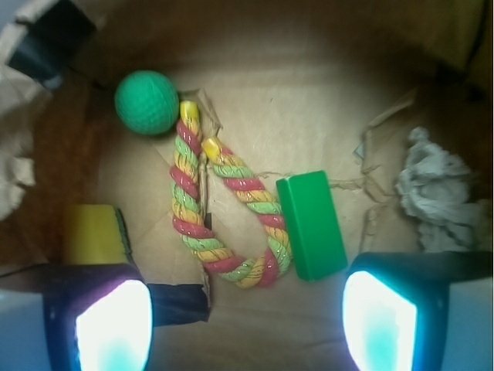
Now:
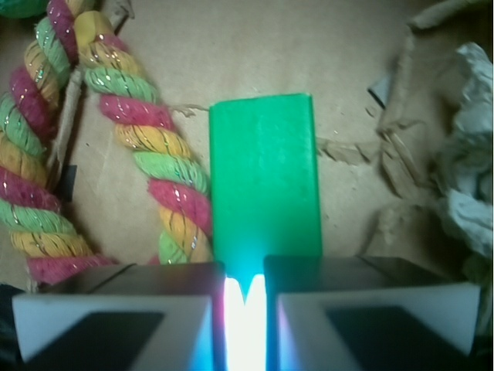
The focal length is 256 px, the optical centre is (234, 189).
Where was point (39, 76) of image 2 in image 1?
[191, 173]
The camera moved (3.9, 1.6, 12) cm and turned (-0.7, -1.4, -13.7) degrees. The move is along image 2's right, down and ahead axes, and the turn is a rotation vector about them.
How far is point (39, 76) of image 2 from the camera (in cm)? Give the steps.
Match in image 1: (191, 173)
Lens distortion: too large to triangulate
Depth ~ 7.8 cm
